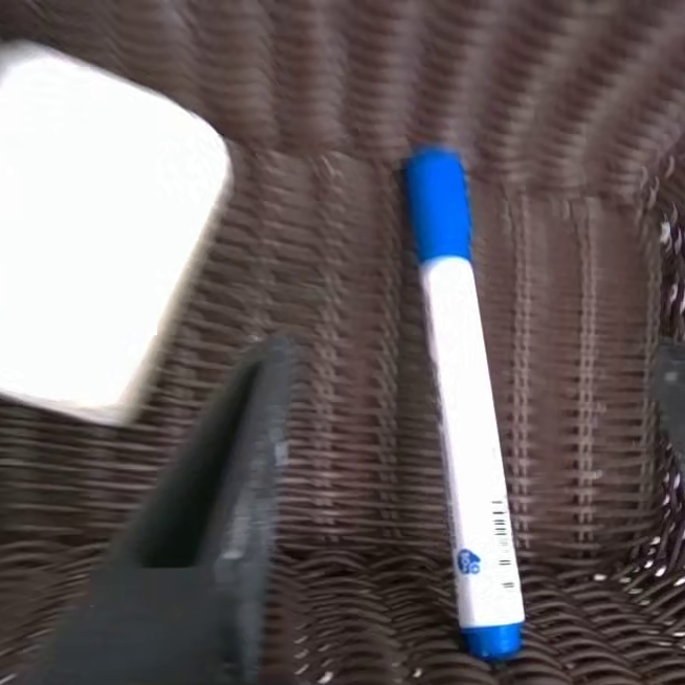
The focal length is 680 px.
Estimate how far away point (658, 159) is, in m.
0.23
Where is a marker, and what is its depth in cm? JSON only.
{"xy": [464, 419], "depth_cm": 19.4}
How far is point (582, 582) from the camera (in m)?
0.23
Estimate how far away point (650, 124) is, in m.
0.21
